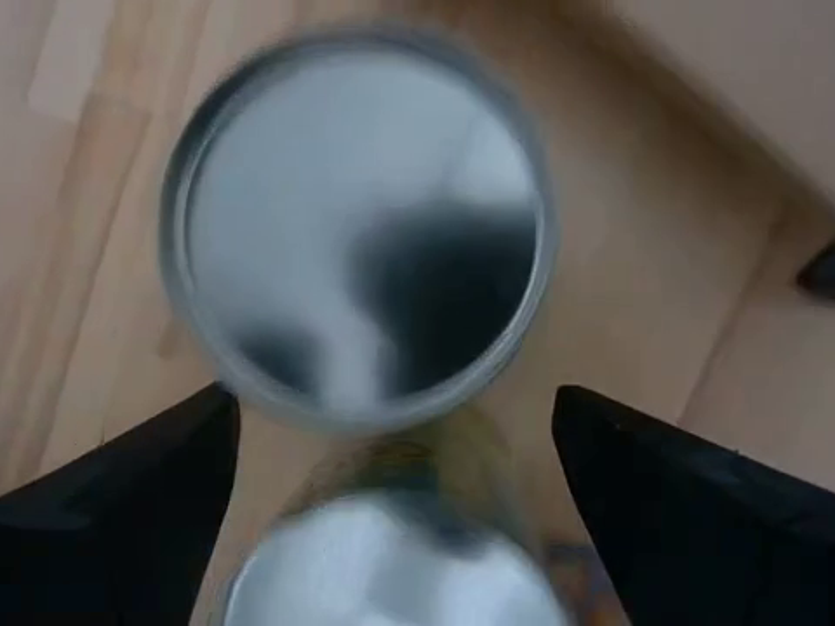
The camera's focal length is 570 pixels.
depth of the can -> Somewhere near 93 mm.
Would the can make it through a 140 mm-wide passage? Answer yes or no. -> yes
